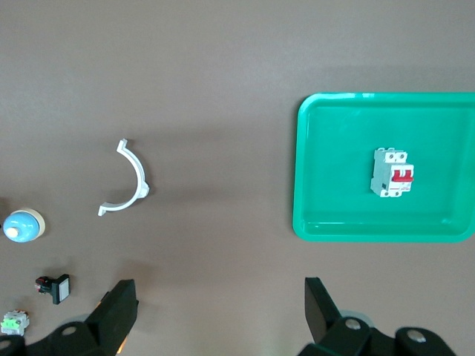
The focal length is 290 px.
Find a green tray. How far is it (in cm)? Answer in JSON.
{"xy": [312, 215], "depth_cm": 54.4}
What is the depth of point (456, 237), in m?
0.52
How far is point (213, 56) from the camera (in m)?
0.47
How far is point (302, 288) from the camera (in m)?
0.59
